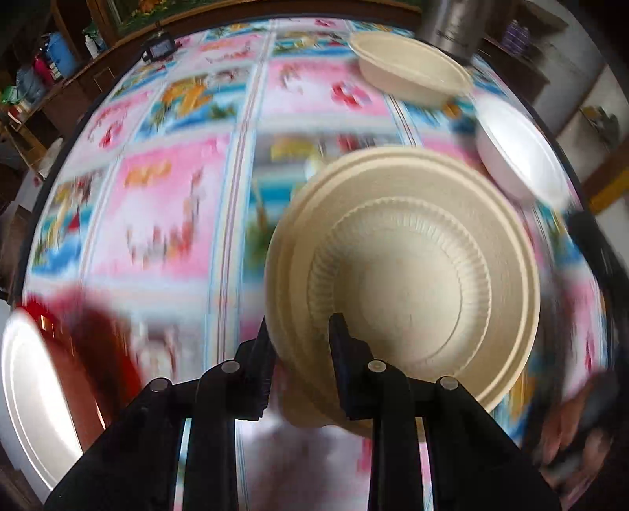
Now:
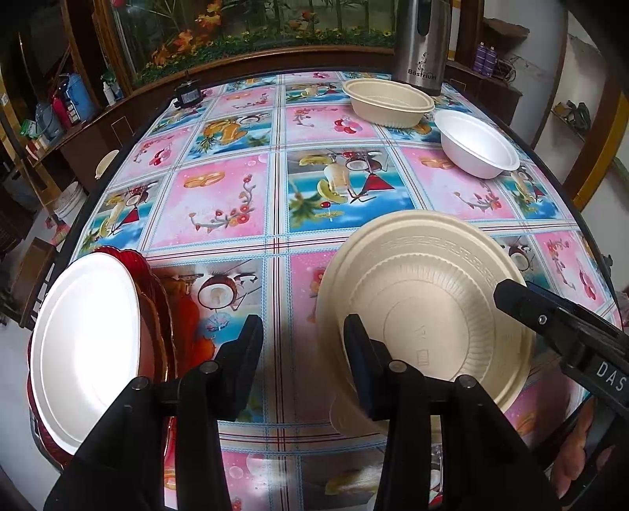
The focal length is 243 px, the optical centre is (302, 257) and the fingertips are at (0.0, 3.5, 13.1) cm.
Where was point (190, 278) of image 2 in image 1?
[127, 335]
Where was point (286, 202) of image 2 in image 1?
[243, 222]
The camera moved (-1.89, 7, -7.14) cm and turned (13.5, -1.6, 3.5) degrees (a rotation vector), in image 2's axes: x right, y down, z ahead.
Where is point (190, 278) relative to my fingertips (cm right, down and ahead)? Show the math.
Same point in image 1: (127, 335)
Lens distortion: too large to triangulate
Estimated depth: about 18.8 cm
Right of the camera: about -9.4 cm
Down from the camera: about 1.8 cm
Offset = (right, down, depth) - fingertips = (-9.4, 1.8, 18.8) - (0.0, 3.5, 13.1) = (-9.4, -1.7, 5.7) cm
Between the fingers? no
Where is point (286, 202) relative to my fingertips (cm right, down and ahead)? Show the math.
Same point in image 1: (243, 222)
Lens distortion: small
Corrected for the turn = (243, 222) rotated by (-13.5, 1.6, -3.5) degrees = (250, 283)
Parallax in y = 283 - 202 = 81 px
Pixels from centre = 283 - 257 = 26 px
Depth = (focal length * move down - pixels from centre * move ahead) / parallax = (243 * 7 - 26 * (-7.14)) / 81 = (1701 - (-185.64)) / 81 = 1886.64 / 81 = 23.3 cm
Right of the camera = (x - centre x) * depth / focal length = (286 - 302) * 23.3 / 243 = -1.5 cm
Down from the camera = (y - centre y) * depth / focal length = (202 - 257) * 23.3 / 243 = -5.3 cm
Offset = (right, down, depth) - fingertips = (-1.5, -5.3, 23.3) - (0.0, 3.5, 13.1) = (-1.5, -8.8, 10.2) cm
Between the fingers? no
